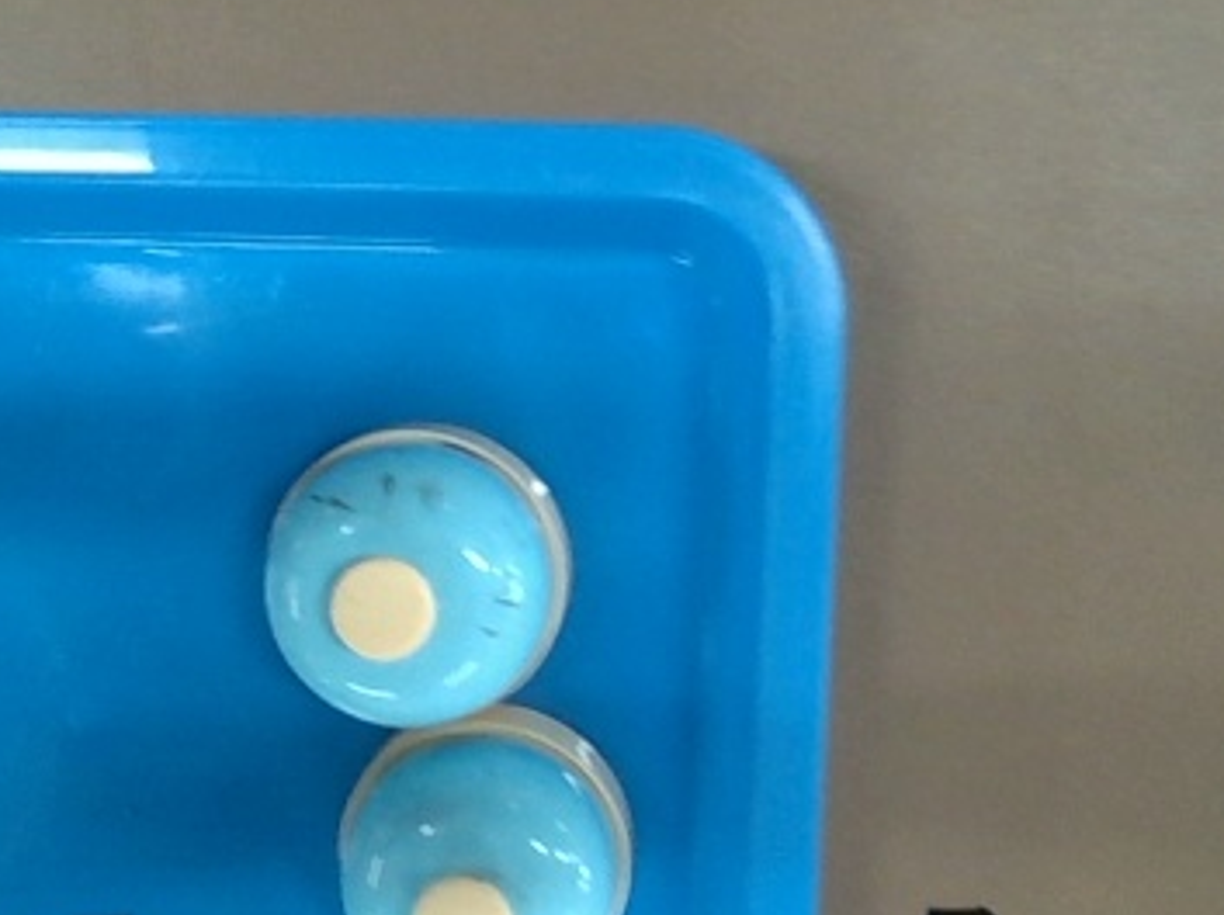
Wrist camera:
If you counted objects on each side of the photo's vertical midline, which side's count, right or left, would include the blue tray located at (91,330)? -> left
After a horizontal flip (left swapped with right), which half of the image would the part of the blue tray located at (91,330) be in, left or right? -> right
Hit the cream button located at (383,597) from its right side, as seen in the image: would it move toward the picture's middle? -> no
